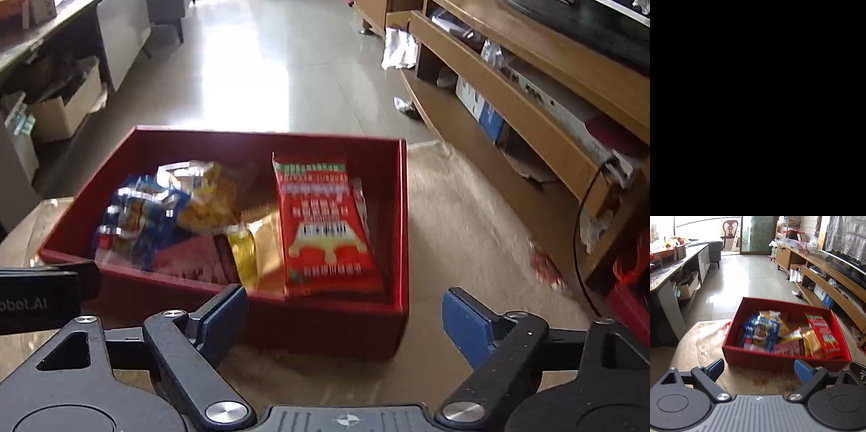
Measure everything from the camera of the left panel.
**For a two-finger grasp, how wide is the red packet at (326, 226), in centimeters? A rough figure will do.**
6 cm.

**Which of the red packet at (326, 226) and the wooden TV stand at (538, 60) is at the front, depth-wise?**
The red packet.

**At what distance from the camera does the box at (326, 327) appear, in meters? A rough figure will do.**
0.24 m.

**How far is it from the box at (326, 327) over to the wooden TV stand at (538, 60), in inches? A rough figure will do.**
17 in.

